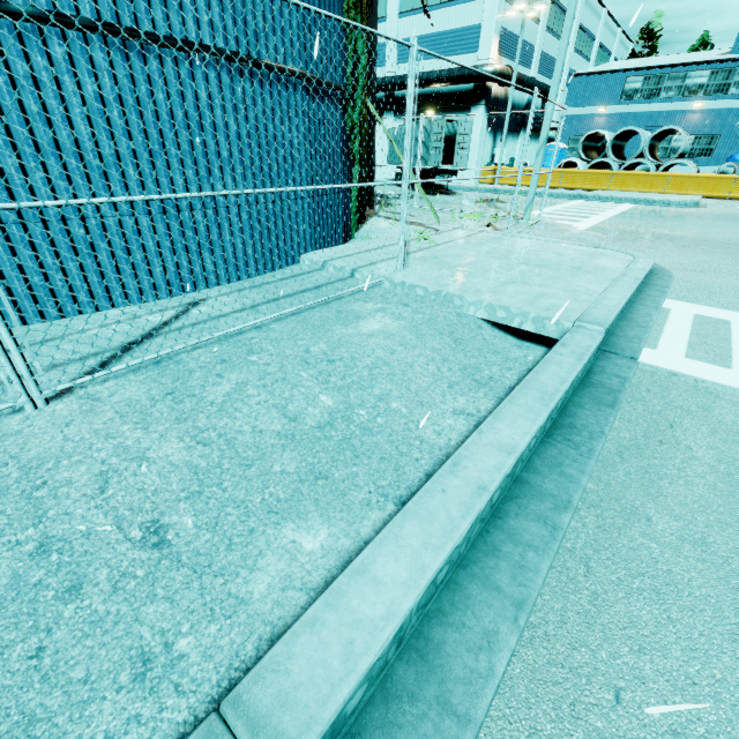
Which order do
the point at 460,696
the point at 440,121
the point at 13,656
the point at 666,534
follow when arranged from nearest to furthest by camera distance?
the point at 460,696, the point at 13,656, the point at 666,534, the point at 440,121

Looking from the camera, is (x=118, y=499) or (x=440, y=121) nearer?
(x=118, y=499)

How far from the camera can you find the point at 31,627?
175 centimetres

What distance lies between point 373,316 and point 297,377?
1.71 metres

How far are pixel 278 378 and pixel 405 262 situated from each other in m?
3.70

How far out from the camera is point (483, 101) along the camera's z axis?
1025 inches

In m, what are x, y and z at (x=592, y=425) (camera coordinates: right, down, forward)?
(1.83, 0.46, 3.02)

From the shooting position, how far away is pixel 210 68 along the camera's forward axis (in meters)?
4.77

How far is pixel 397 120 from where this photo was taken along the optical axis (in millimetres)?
30797

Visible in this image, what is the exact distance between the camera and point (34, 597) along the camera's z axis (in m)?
1.84

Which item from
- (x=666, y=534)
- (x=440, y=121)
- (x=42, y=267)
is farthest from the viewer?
(x=440, y=121)

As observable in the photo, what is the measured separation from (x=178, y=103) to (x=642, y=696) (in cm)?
664

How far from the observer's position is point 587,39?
37.1m

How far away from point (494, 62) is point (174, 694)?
3409 centimetres

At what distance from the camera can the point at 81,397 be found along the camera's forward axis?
3.15 m

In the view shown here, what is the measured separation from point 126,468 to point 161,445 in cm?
26

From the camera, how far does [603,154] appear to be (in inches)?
1025

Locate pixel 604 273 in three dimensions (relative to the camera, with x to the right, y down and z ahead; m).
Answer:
(4.06, -1.66, 6.38)

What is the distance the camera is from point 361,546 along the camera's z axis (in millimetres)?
2346

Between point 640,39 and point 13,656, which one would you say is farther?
point 640,39

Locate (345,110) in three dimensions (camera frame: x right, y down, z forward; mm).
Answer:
(-490, -5369, 7652)

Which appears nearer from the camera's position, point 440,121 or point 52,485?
point 52,485

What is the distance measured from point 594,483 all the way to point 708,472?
35.5 inches
